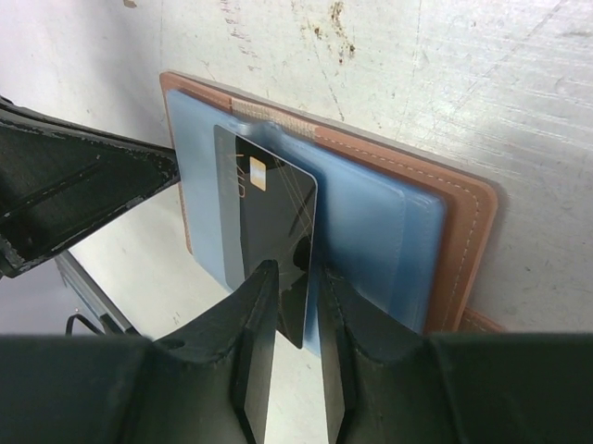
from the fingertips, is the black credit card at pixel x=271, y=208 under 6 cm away yes
